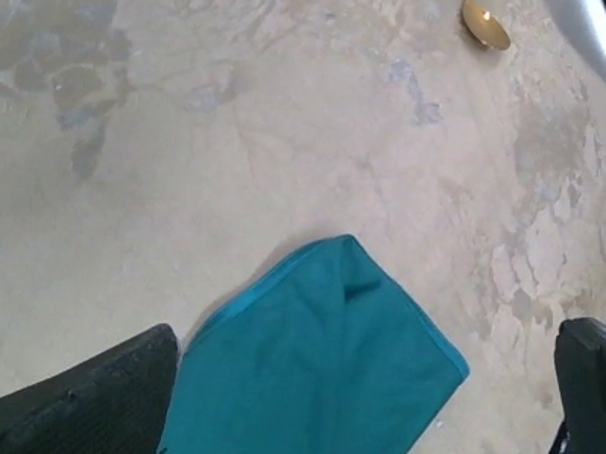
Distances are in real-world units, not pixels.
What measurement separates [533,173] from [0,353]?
40.7cm

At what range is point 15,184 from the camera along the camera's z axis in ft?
1.16

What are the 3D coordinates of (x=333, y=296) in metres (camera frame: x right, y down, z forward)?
(0.019, 0.041, 0.389)

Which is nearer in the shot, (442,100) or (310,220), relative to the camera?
(310,220)

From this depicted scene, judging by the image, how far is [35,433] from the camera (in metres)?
0.10

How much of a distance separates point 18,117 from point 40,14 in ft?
0.20

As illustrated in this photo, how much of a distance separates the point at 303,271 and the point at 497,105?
0.25 meters

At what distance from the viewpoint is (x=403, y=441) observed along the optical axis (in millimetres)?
401

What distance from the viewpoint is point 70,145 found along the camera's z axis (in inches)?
14.53

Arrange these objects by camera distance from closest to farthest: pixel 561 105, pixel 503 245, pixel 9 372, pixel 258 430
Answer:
pixel 9 372
pixel 258 430
pixel 503 245
pixel 561 105

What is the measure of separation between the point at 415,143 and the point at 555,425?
0.24m

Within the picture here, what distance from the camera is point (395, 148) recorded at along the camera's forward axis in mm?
471

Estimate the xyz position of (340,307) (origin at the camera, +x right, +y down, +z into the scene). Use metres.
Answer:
(0.024, 0.047, 0.388)

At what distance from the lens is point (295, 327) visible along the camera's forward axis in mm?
380

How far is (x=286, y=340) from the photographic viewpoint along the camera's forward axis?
0.38 metres

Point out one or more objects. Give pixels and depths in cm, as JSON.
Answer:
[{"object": "tan utensil", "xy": [482, 23], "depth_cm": 52.2}]

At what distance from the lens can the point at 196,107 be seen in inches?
16.00

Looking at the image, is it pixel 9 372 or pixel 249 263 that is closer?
pixel 9 372
